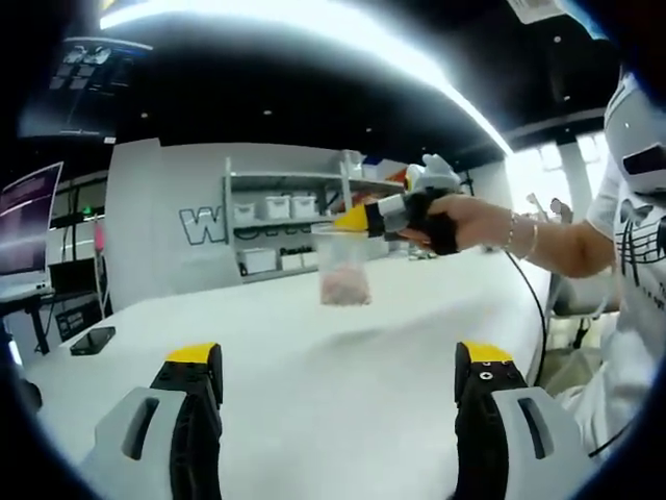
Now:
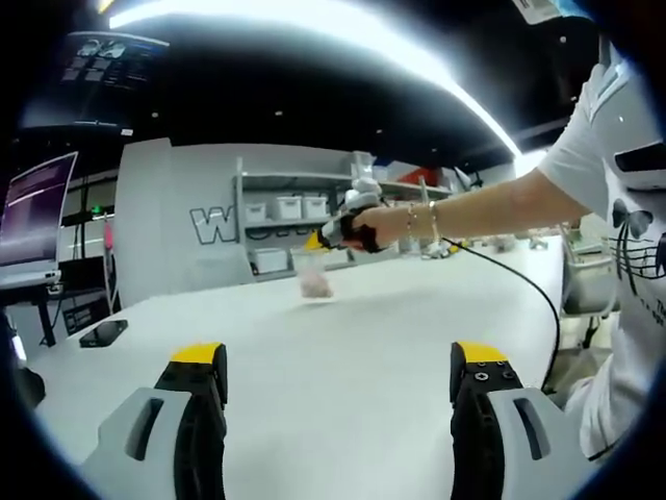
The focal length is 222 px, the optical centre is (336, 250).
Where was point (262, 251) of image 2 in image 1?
[251, 251]
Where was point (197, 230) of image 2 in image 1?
[186, 231]
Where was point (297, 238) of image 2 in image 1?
[286, 237]
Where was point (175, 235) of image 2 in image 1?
[164, 236]
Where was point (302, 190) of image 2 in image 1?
[291, 189]
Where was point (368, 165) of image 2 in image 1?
[358, 163]
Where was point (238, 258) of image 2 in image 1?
[227, 259]
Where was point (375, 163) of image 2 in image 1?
[364, 161]
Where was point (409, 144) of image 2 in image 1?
[399, 142]
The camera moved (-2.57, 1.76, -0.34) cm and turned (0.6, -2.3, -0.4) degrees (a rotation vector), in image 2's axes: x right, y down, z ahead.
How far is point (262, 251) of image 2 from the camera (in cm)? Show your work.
Match in image 1: (251, 251)
Lens distortion: small
With the camera's turn undone = (251, 251) rotated by (-0.6, 2.3, 0.4) degrees = (261, 253)
Parallax in y = 253 − 251 = 2 px, too small to triangulate
Depth by eye ≈ 245.7 cm
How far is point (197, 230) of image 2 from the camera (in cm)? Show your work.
Match in image 1: (186, 231)
Lens distortion: too large to triangulate
Depth by eye ≈ 233.8 cm
